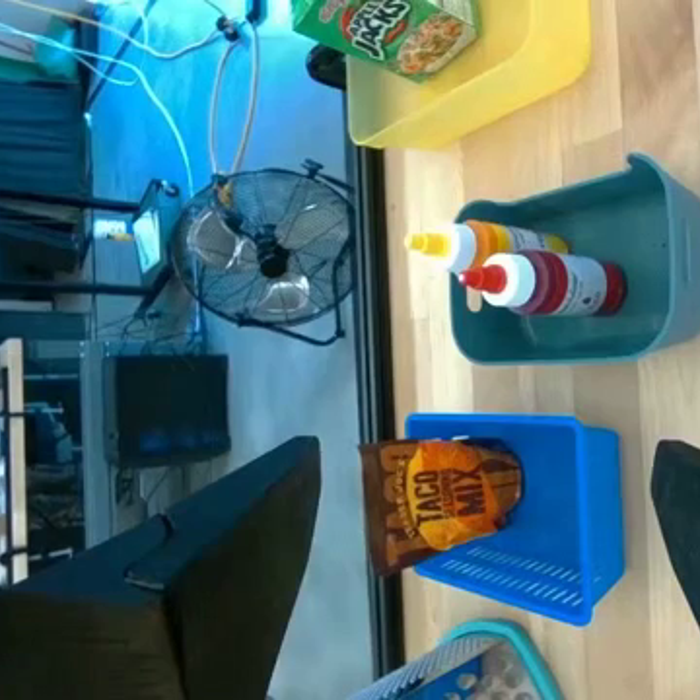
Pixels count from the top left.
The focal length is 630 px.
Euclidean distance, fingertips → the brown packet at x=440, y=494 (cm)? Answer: 30.5
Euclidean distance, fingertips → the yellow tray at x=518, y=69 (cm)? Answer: 33.6
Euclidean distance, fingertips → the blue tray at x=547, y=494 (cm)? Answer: 33.3
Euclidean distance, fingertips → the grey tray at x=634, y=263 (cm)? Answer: 29.7
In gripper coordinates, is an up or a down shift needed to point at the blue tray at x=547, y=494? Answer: down
